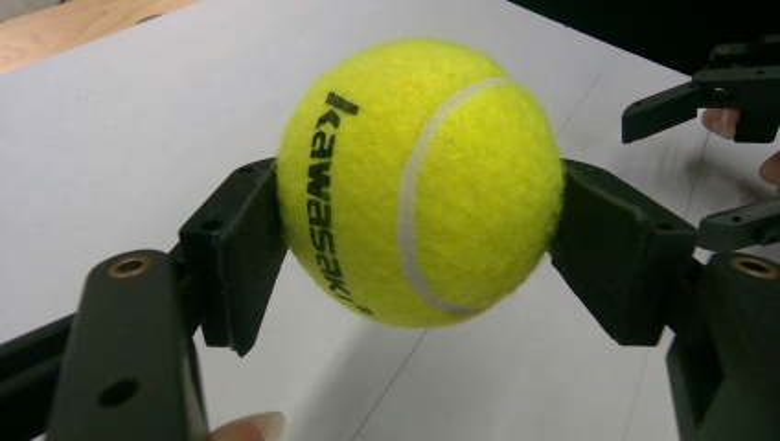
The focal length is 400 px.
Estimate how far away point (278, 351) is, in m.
0.169
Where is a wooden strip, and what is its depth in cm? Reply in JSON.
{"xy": [72, 22], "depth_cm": 32.5}
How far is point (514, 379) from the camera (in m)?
0.177
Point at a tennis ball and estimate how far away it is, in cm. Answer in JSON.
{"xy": [420, 168], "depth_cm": 6.4}
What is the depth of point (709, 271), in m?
0.068
